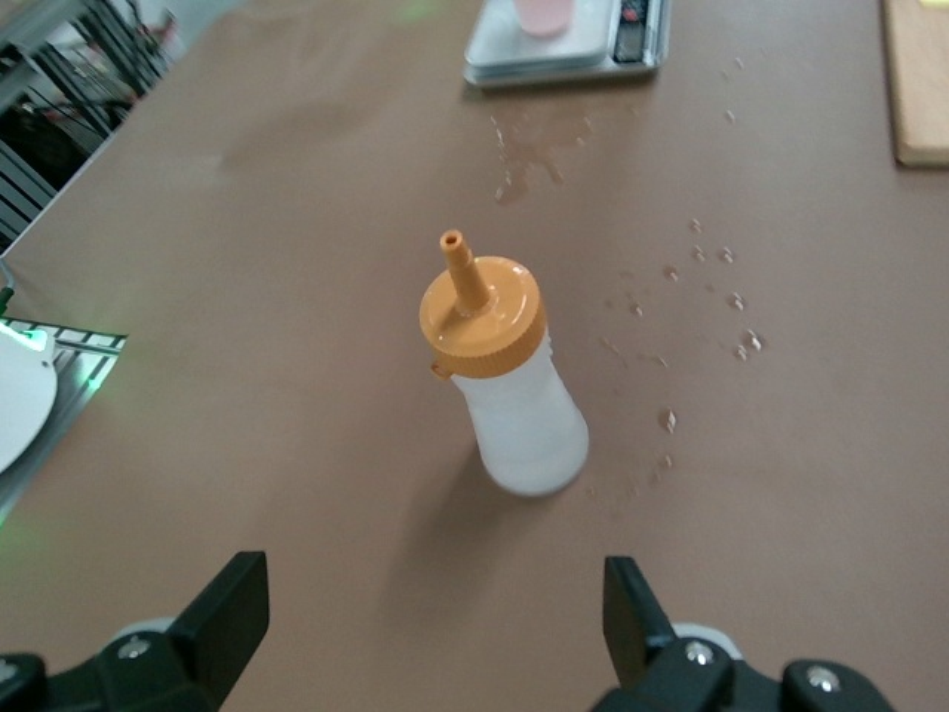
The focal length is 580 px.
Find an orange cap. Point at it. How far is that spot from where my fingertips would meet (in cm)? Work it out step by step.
Where the fingertips would meet: pixel (440, 567), depth ≈ 16.4 cm
Orange cap: pixel (482, 318), depth ≈ 24.9 cm
Forward = object depth − fingertip depth = 24.9 − 16.4 = 8.5 cm
Right of the fingertips ≈ 1.3 cm
Down from the fingertips ≈ -7.7 cm
Distance = √(forward² + right² + down²) = √(8.5² + 1.3² + (-7.7)²) = 11.5 cm
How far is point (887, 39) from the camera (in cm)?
50.6
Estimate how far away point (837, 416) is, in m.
0.342
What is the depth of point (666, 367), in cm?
38.5
